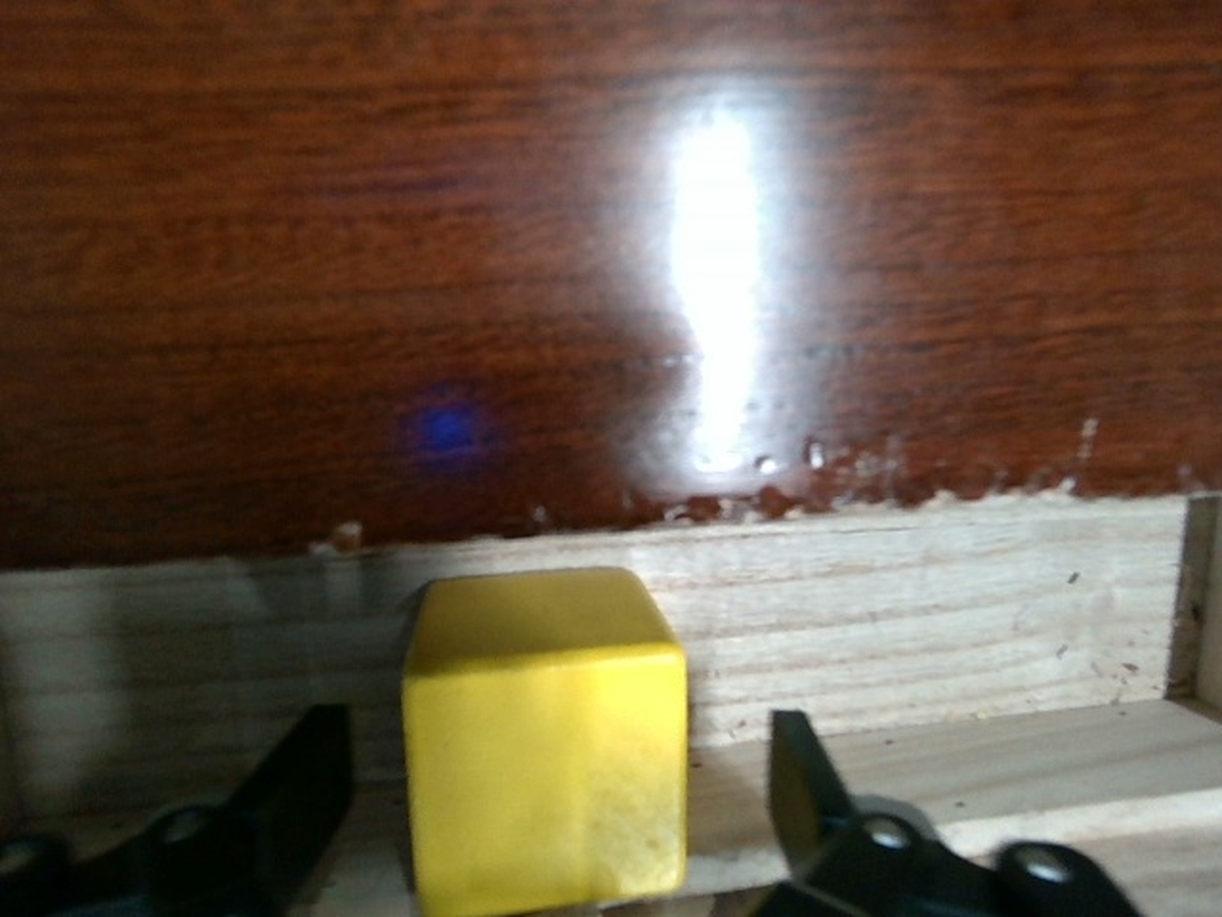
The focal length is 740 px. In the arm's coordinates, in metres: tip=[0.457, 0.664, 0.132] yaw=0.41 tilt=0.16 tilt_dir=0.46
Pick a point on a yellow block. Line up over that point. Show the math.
Yellow block: at (545, 679)
Where the gripper would land: (567, 730)
Offset right in the image: about -0.007 m
Offset up in the image: about 0.028 m
Image right, in the arm's axes = (cos(yaw), sin(yaw)) = (cos(0.41), sin(0.41)) = (0.917, 0.399)
Image up, in the arm's axes = (-sin(yaw), cos(yaw)) = (-0.399, 0.917)
Move = offset right * image right + offset up * image up = -0.007 * (0.917, 0.399) + 0.028 * (-0.399, 0.917) = (-0.018, 0.023) m
Target = tip + move = (0.457, 0.664) + (-0.018, 0.023) = (0.439, 0.687) m
Distance to move = sqrt((-0.018)^2 + 0.023^2) = 0.029 m
Lined up to begin with (within 0.02 m)? 0.029 >= 0.02, so no
